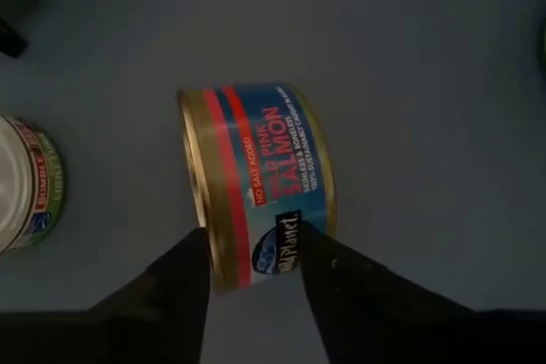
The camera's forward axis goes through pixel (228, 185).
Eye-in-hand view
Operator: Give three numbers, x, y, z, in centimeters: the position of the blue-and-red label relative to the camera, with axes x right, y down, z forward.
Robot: 1.1, -1.9, 10.4
